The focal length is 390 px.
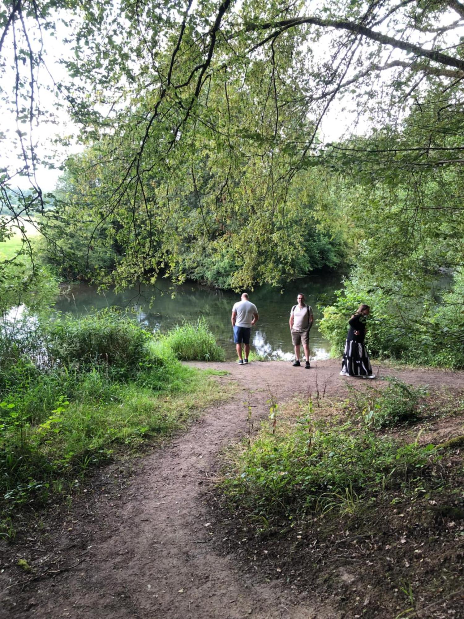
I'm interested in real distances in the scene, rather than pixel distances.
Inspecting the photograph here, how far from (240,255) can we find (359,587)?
5.68 meters

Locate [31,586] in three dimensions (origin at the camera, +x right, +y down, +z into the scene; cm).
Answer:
(-136, 187, 264)

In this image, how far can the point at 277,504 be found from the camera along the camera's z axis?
3342 millimetres

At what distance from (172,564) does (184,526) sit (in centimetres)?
46

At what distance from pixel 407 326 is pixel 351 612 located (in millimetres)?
2382

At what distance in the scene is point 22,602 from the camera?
98.3 inches

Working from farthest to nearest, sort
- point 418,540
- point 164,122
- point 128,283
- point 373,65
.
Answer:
point 373,65
point 128,283
point 164,122
point 418,540

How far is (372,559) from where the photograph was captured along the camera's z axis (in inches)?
97.3

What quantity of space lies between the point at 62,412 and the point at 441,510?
4.39m

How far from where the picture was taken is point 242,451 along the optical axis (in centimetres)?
454

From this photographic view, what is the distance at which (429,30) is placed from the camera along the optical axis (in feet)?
20.8

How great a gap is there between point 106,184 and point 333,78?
153 inches

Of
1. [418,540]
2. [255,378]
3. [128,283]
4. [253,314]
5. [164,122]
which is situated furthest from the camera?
[253,314]

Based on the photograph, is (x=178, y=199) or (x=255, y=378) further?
(x=255, y=378)

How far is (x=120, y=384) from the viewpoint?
681 centimetres

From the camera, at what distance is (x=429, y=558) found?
7.63ft

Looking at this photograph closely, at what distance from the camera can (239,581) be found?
2.65 m

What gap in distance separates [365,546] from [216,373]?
6191 mm

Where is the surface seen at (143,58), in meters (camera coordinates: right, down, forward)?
(-0.91, -2.60, 4.05)

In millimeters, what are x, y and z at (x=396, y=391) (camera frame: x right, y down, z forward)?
(2295, 1140, 5445)

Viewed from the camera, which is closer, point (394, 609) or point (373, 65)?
point (394, 609)

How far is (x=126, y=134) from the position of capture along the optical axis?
155 inches
